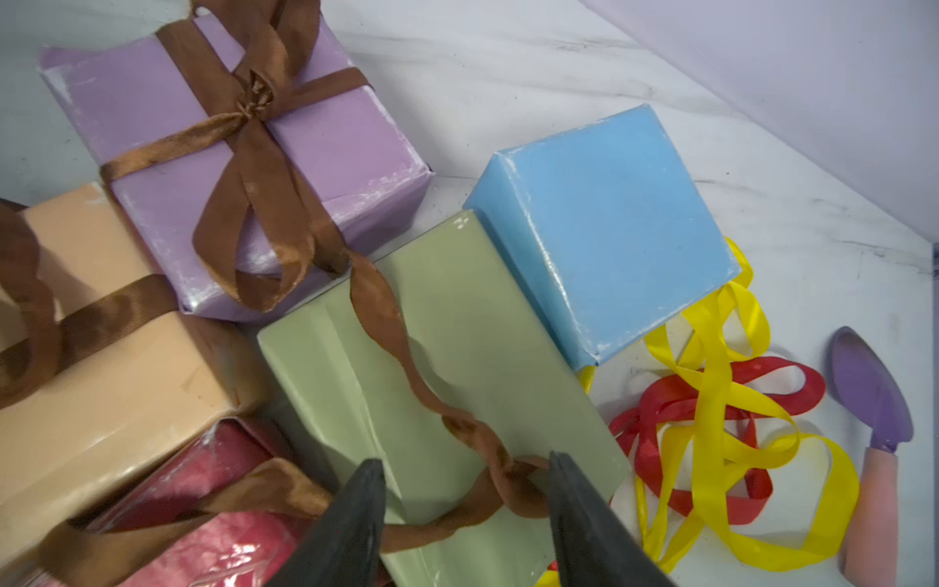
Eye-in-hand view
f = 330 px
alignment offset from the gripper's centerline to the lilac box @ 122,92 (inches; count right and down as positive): [-7, -4]
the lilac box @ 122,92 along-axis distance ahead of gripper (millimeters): 116
